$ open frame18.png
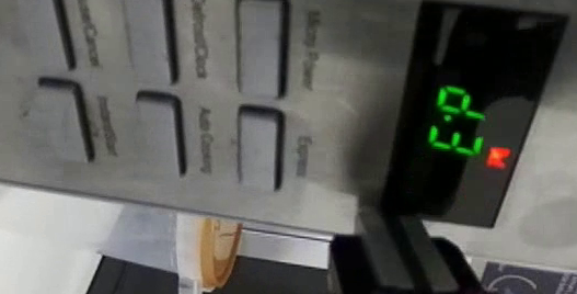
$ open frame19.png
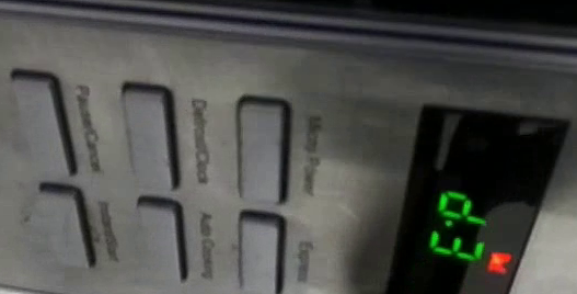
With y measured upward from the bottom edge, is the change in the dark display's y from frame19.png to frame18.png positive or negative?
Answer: positive
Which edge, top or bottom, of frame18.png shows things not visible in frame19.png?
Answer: bottom
